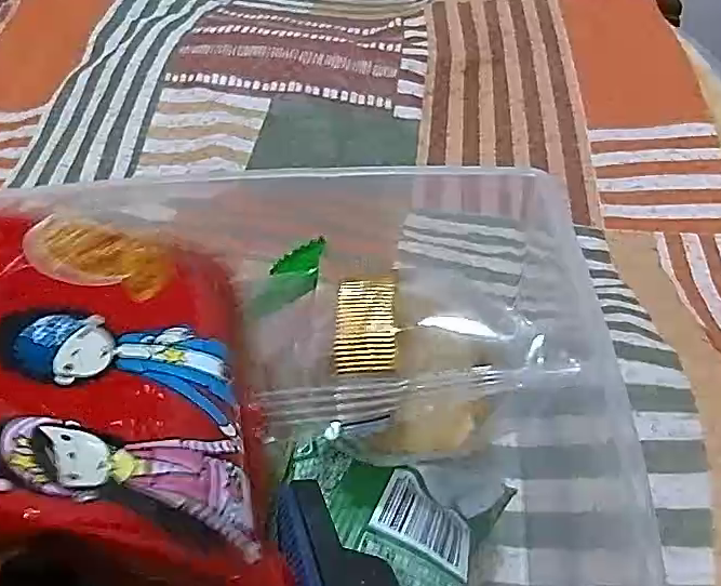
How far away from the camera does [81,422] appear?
0.287 feet

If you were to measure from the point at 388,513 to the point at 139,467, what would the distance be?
0.056 metres

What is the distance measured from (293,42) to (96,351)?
474mm

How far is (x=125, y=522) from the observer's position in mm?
82

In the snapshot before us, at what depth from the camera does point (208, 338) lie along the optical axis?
10.3 cm

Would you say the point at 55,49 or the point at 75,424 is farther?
the point at 55,49

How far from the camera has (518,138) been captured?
1.511 feet

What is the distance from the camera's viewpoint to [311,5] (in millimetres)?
617

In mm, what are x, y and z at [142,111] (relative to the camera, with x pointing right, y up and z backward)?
(-157, 138, -468)

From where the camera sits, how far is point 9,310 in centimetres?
9.3

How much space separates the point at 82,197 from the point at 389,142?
28.8 centimetres

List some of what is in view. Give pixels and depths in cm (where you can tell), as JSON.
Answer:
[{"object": "clear plastic box", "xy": [621, 490]}, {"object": "green packet", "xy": [410, 511], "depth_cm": 12.7}, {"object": "clear pastry packet", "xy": [426, 371]}]

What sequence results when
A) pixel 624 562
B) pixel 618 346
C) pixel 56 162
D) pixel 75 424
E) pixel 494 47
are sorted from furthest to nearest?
pixel 494 47 → pixel 56 162 → pixel 618 346 → pixel 624 562 → pixel 75 424

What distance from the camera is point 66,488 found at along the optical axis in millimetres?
81

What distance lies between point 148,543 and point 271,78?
0.449 m

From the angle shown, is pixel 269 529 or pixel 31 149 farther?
pixel 31 149

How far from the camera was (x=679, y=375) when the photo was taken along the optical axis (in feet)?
0.727

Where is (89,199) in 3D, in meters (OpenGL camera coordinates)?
(-0.088, 0.032, -0.206)
